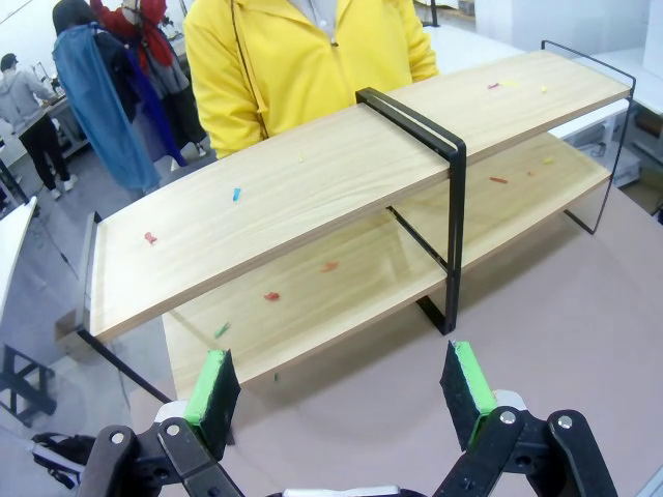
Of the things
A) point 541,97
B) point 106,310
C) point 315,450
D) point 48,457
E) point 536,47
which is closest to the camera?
point 106,310

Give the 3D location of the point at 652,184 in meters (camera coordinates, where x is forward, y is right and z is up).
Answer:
(1.572, 1.848, 0.399)

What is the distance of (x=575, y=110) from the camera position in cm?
39.6

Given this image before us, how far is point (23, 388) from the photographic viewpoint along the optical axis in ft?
5.124

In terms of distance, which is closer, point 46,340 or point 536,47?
point 536,47

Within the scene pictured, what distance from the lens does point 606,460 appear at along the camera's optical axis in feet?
1.286

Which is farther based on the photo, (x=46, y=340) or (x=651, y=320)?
(x=46, y=340)

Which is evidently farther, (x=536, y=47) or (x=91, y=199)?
(x=91, y=199)

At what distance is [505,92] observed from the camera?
0.447 m

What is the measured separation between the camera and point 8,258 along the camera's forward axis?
1.132 meters

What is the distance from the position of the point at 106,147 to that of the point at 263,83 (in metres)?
2.284

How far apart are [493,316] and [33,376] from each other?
2385mm

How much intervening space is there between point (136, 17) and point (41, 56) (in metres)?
2.181

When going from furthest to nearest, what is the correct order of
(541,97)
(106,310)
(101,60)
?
1. (101,60)
2. (541,97)
3. (106,310)

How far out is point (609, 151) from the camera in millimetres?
1474

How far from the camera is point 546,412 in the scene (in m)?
0.474

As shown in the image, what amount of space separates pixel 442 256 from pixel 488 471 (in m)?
0.459

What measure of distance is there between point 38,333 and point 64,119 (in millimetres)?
2621

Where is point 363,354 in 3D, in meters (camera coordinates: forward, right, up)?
(0.614, 0.053, -0.169)

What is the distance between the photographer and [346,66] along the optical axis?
529mm

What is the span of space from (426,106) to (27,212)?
1.790 meters

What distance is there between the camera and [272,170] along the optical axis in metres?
0.418

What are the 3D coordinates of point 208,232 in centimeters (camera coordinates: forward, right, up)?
(36.8, -12.4, 2.2)
